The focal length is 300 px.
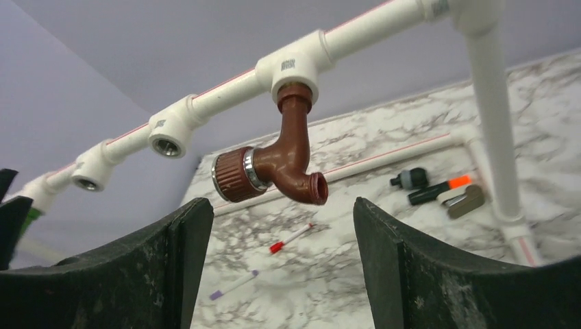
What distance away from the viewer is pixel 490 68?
9.25 inches

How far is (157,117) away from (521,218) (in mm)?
470

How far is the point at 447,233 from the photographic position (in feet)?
1.555

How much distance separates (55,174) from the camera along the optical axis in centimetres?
40.6

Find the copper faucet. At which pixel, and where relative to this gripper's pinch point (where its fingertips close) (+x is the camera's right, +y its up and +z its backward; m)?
(277, 161), offset (-0.004, 0.022, -0.043)

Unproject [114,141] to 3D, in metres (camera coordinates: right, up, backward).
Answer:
(-0.218, 0.030, -0.361)

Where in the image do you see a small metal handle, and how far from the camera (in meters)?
[465,201], 0.468 meters

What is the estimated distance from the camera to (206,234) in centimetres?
14.1

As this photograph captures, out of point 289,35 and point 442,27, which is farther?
point 289,35

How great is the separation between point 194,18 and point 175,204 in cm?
60.4

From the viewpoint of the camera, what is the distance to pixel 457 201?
479mm

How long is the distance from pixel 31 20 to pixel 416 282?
3.395 feet

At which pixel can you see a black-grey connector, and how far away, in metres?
(410, 180), 0.532 metres

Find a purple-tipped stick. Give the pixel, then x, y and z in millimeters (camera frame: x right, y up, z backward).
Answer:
(233,284), at (-127, -254, -637)

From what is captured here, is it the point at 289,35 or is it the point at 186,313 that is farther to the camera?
the point at 289,35

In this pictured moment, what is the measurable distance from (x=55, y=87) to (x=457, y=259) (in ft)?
3.193

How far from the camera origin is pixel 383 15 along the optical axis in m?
0.215

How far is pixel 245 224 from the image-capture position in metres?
0.735

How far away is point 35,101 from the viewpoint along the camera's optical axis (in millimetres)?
720

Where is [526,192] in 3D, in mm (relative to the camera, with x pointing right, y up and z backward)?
(359, -40, -451)

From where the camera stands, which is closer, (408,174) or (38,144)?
(408,174)
